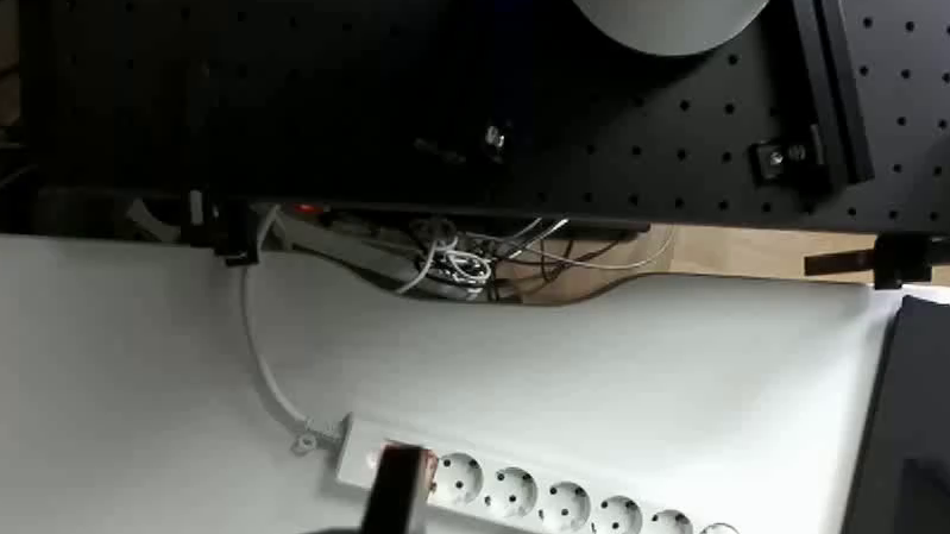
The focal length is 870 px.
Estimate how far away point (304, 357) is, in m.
0.641
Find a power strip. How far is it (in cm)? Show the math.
Location: (497, 488)
Endpoints: (514, 526), (531, 460)
Span in pixels = √((531 − 514)² + (526 − 460)²) = 68 px
True span ≈ 5.1 cm
Distance = focal length × true span ÷ span in pixels = 870 × 5.1 ÷ 68 = 65.2 cm
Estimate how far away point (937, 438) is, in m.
0.685
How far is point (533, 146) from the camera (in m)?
0.552
